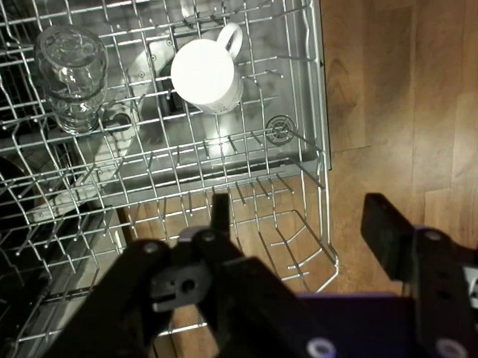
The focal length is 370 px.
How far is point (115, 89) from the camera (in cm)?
55.3
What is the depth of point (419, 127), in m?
1.244
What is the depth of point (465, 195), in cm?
134.9
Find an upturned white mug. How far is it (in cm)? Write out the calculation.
Position in the image: (203, 75)
Edge pixels: (170, 70), (237, 68)
Size in pixels = √((237 − 170)² + (70 − 68)²) = 67 px
Real size ≈ 8.3 cm
Depth = focal length × real size ÷ size in pixels = 370 × 8.3 ÷ 67 = 45.8 cm
